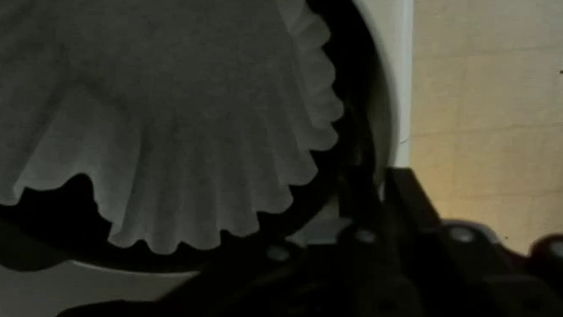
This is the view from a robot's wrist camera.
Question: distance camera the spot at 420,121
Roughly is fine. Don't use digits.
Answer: Sixty-four inches.

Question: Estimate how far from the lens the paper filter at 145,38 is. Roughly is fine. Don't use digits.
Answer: Nine inches.

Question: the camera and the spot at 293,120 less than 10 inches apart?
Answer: Yes.

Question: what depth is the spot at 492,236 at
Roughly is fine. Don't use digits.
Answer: Five inches.

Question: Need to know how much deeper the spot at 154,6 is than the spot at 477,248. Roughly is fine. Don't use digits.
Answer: Three inches.

